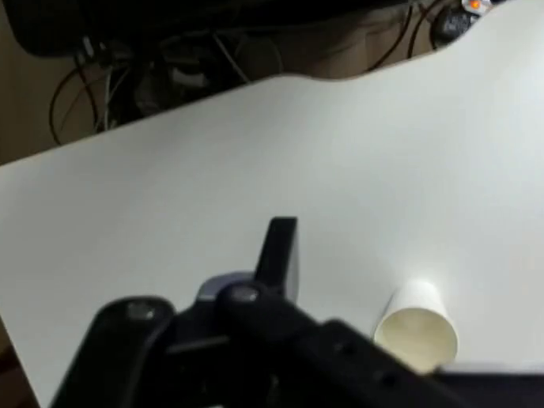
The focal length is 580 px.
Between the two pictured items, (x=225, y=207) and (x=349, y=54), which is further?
(x=349, y=54)

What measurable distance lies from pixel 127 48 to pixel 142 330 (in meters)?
0.612

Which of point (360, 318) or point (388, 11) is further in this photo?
point (388, 11)

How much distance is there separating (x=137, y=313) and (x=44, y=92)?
5.238 feet

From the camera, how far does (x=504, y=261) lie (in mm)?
660

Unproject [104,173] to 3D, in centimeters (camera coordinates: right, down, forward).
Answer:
(-20.6, -3.9, 75.6)

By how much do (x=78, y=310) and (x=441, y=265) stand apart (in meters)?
0.478

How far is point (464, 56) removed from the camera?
2.040 ft

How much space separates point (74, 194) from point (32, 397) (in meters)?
0.952

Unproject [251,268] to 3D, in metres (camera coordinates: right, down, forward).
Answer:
(-0.025, 0.080, 0.739)

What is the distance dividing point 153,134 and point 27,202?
196 mm

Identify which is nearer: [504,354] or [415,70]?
[415,70]

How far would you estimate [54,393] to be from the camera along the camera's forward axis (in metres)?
0.854

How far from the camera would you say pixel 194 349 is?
11.4cm

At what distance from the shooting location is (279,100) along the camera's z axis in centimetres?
68.2

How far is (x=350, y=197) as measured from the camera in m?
0.687

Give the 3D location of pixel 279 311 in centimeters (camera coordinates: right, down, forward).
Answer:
(0.2, 2.0, 11.1)

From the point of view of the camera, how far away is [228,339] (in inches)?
4.47

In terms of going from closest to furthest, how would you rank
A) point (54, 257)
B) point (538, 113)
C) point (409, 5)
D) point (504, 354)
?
point (538, 113), point (504, 354), point (54, 257), point (409, 5)

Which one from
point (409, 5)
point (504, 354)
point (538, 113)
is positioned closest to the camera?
point (538, 113)

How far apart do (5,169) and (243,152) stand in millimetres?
313

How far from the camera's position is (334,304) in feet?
2.376

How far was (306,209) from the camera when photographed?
704 mm
